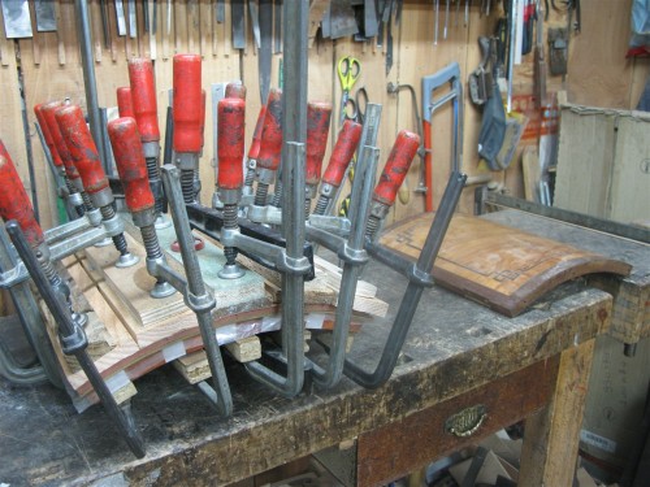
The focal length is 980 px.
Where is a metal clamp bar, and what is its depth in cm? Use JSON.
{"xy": [196, 290], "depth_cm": 118.6}
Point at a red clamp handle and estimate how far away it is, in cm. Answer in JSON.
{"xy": [187, 103], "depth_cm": 135.3}
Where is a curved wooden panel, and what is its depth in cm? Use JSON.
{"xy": [497, 260], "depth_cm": 180.2}
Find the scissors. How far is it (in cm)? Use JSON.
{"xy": [347, 79], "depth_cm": 230.6}
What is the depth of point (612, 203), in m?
2.700
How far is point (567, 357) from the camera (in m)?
1.708
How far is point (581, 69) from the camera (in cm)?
288.2
